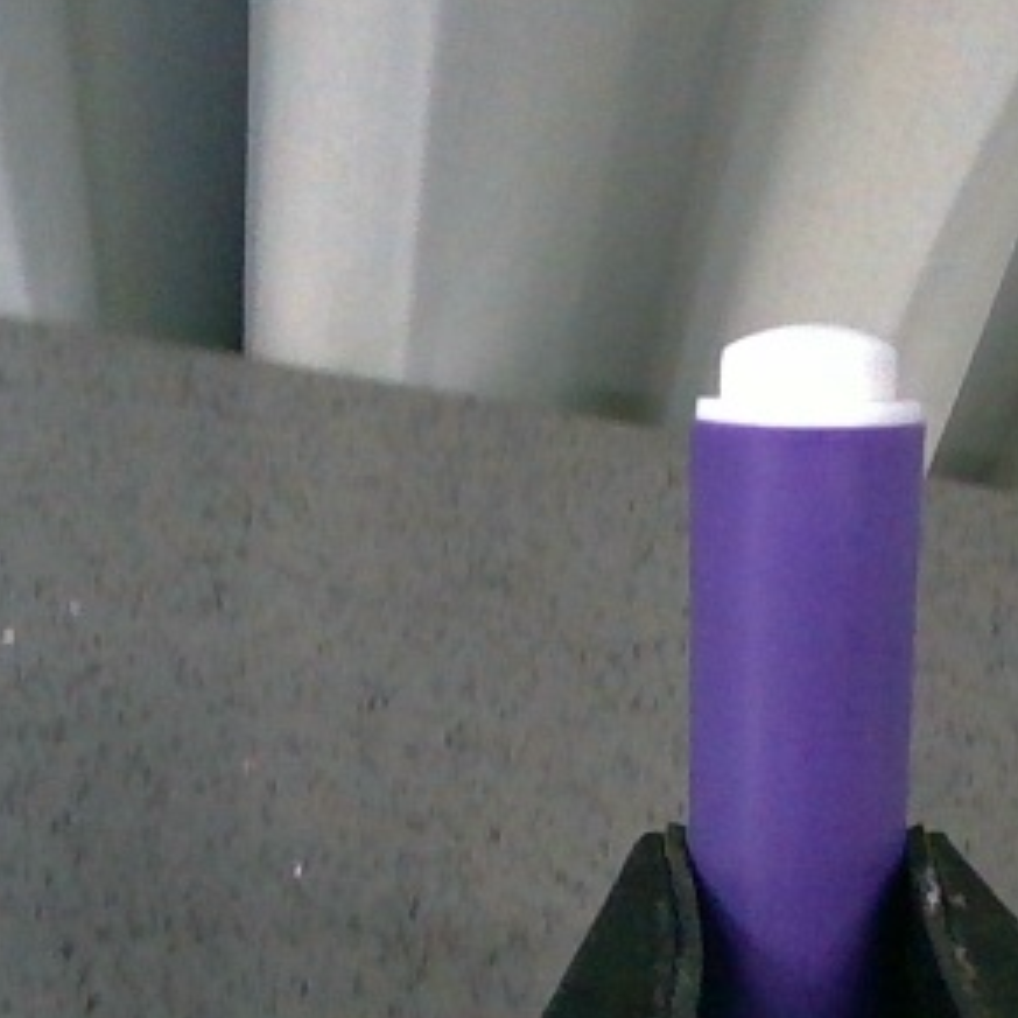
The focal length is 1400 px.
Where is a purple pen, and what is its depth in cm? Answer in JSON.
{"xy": [806, 435], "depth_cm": 8.4}
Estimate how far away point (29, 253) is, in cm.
35.4
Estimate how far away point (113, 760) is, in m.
0.261
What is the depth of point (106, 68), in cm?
34.6
